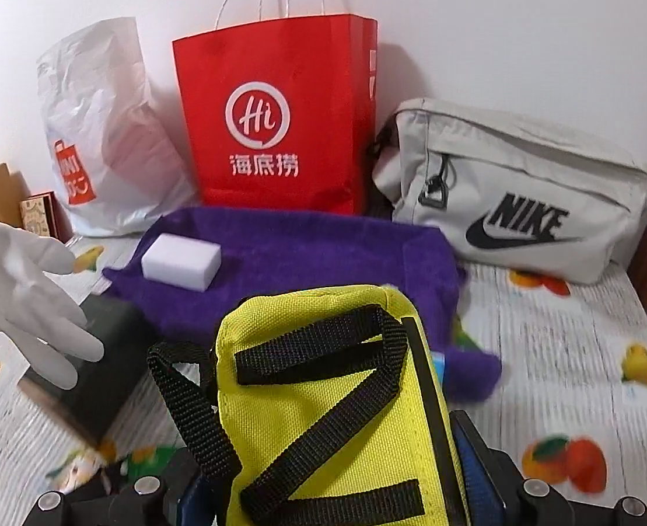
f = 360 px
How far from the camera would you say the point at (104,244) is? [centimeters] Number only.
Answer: 48.9
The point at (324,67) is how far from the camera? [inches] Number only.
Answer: 13.7
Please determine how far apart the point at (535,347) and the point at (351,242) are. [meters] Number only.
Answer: 0.236
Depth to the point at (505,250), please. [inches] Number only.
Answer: 14.8
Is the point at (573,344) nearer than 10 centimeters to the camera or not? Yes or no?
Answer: No
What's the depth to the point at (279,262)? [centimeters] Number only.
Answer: 41.2
